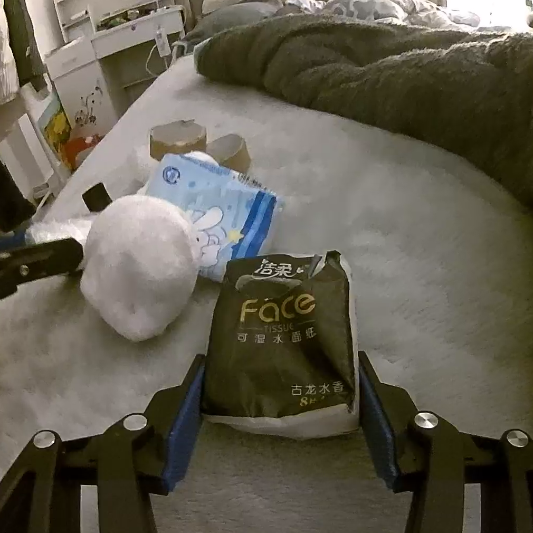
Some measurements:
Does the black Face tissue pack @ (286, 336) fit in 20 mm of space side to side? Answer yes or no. No.
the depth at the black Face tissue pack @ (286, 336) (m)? Approx. 0.111 m.
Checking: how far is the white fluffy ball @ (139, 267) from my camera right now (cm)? Approx. 12.5 cm.
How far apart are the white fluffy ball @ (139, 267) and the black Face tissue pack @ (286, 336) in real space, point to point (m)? Approx. 0.066 m.
